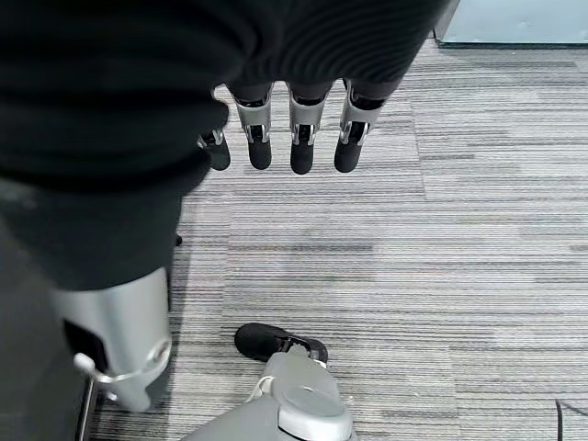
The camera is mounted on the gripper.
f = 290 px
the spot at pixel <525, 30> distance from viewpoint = 69 cm.
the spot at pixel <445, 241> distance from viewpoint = 61 cm.
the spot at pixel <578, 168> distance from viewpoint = 64 cm.
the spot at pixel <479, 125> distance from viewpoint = 69 cm.
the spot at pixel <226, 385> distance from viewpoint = 56 cm.
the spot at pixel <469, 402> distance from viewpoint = 51 cm.
